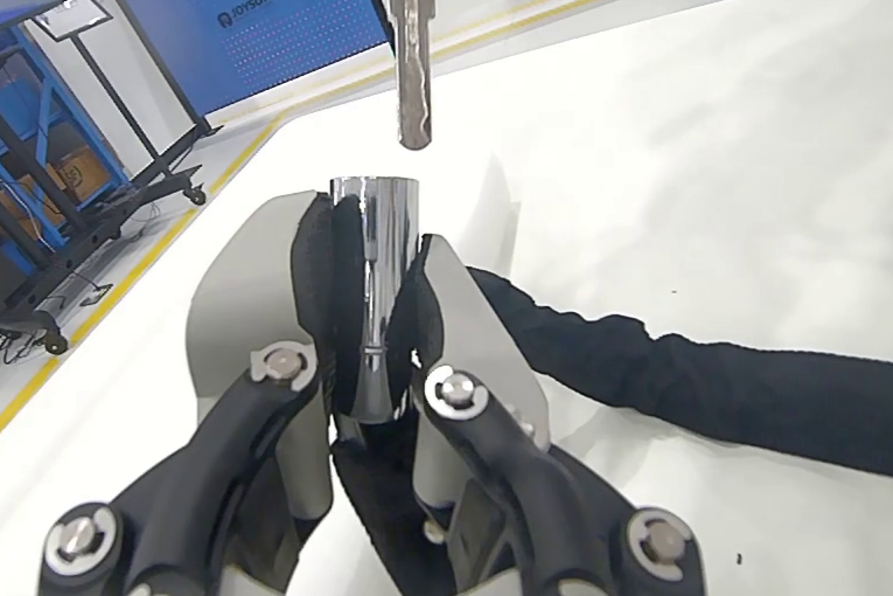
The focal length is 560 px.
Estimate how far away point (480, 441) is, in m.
0.079
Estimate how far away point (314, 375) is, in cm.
8.2
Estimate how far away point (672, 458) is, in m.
0.190
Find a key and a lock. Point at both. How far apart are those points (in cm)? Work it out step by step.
Key: pixel (412, 55), depth ≈ 11.4 cm
Lock: pixel (392, 244), depth ≈ 11.2 cm
Gap across the image ≈ 3.9 cm
Depth gap = 11.4 - 11.2 = 0.2 cm
Straight-line distance = √(gap across the image² + depth gap²) = √(3.9² + 0.2²) = 3.9 cm
